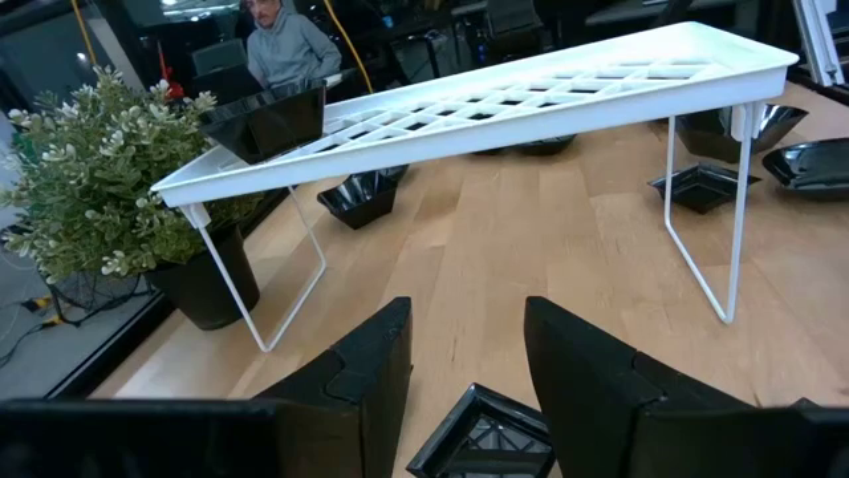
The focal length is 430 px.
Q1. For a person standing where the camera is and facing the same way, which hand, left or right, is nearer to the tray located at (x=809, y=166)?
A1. right

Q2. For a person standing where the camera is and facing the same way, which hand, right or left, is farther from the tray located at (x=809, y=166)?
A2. left

